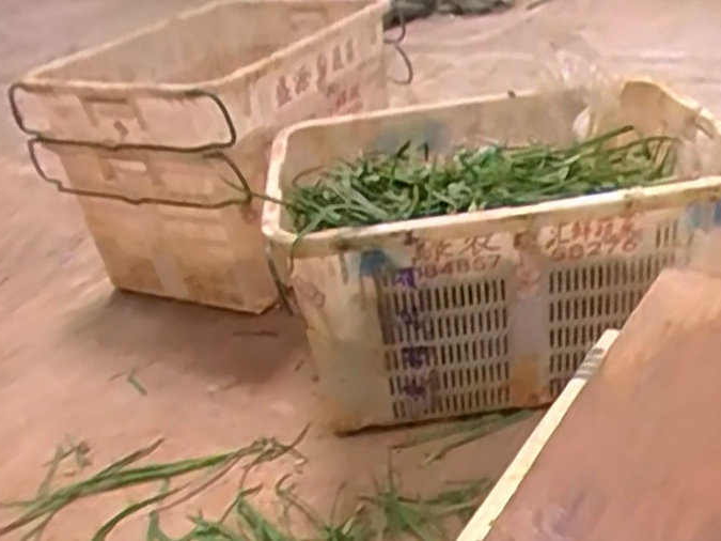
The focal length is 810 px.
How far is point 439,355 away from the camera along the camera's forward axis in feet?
3.67

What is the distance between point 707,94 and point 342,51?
1.10 metres

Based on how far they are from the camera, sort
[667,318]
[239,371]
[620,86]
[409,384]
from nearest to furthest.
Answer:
[667,318]
[409,384]
[620,86]
[239,371]

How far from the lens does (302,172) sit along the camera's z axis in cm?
132.5

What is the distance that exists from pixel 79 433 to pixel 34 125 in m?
0.65

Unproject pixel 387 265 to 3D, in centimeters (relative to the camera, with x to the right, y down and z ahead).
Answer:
(3.4, -0.6, 103.6)

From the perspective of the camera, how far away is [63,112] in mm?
1488

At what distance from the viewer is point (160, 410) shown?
1324mm

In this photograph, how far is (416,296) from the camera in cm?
107.1

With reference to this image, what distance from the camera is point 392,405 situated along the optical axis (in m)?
1.18

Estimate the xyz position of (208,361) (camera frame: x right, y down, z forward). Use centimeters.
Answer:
(-27.0, 16.3, 145.1)

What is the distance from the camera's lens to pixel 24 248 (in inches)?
76.45

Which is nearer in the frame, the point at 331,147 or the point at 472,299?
the point at 472,299

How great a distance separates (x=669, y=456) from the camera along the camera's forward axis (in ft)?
1.84

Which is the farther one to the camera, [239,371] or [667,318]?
[239,371]

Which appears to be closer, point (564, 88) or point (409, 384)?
point (409, 384)

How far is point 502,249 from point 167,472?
0.58 m

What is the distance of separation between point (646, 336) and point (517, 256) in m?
0.36

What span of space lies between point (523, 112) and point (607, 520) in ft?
3.18

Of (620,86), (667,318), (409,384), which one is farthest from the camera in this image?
(620,86)

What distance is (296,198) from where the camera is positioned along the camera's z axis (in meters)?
1.27

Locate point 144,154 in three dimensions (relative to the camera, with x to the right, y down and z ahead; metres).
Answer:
(-0.379, -0.204, 1.435)

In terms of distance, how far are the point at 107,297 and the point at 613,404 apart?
4.269 ft
